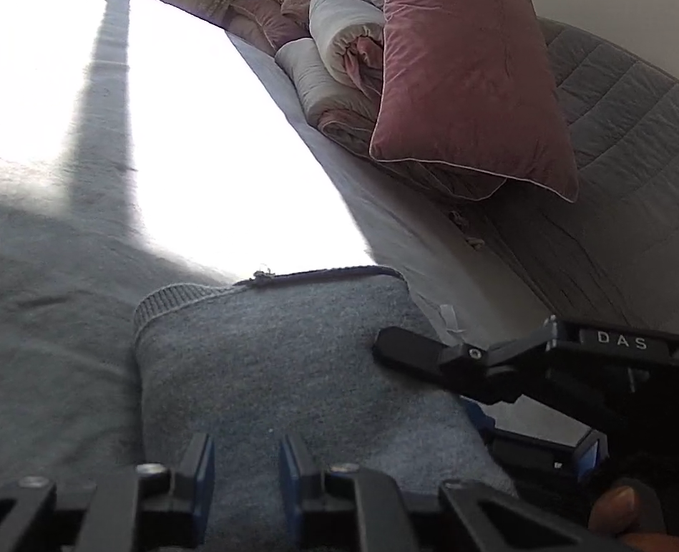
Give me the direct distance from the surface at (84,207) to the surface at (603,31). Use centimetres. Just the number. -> 149.8
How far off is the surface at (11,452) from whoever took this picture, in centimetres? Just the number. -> 16.4
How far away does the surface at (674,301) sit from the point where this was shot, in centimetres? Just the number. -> 85.7
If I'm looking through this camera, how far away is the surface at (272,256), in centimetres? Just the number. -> 44.9
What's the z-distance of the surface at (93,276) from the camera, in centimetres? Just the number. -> 27.7
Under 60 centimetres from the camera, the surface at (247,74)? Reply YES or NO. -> NO
